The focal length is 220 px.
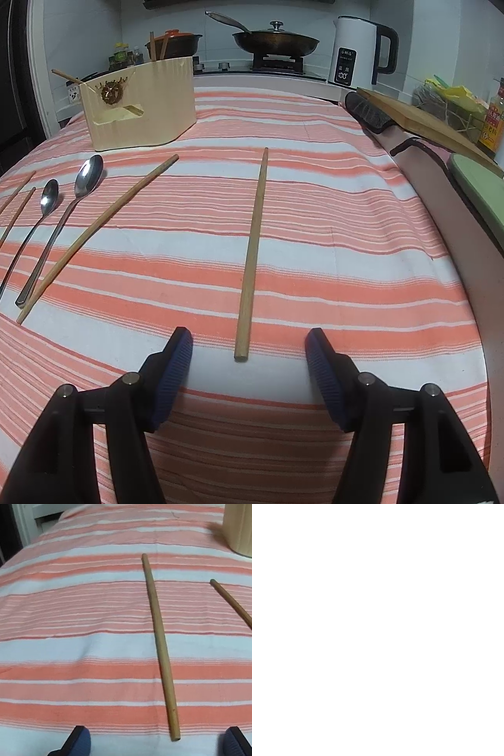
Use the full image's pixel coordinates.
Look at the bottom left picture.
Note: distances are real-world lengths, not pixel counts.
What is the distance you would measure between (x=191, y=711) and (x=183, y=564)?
0.631 ft

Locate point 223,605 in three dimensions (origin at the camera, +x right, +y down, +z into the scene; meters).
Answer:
(0.091, -0.026, 0.192)

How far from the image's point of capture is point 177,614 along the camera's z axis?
7.34 inches

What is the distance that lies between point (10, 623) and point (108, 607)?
0.107 metres

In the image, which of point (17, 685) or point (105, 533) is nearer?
point (17, 685)

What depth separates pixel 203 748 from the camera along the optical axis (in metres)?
0.100

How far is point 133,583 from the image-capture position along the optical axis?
0.756 feet

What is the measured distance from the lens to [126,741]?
109 millimetres

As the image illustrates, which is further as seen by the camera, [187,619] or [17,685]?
[187,619]

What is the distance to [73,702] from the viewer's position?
132 millimetres

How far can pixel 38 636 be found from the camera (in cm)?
18.6

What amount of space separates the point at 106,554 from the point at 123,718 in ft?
0.793

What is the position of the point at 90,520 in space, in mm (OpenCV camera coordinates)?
(-93, -275, 493)

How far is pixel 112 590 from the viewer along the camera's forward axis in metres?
0.225

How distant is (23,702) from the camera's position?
0.449 ft

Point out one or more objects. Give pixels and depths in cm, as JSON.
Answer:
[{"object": "long wooden chopstick", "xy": [159, 645], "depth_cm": 15.9}]

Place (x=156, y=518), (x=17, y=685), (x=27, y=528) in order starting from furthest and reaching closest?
(x=27, y=528), (x=156, y=518), (x=17, y=685)

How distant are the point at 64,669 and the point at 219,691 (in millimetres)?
109
